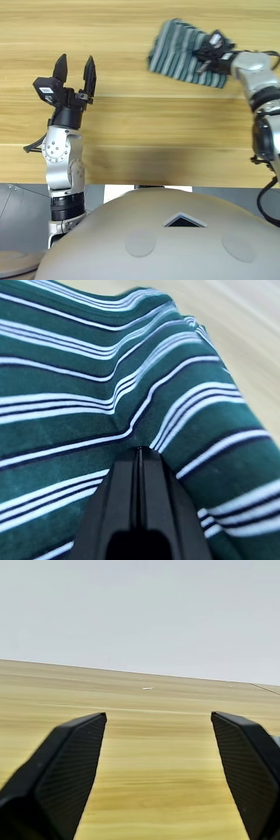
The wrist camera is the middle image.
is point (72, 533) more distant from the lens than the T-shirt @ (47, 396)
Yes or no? no
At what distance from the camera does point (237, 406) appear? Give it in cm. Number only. 8.0
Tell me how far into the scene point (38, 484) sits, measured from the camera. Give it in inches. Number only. 3.5
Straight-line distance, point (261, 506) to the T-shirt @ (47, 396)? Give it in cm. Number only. 12.2
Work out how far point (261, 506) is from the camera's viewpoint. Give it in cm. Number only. 6.2
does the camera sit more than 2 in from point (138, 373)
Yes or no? yes
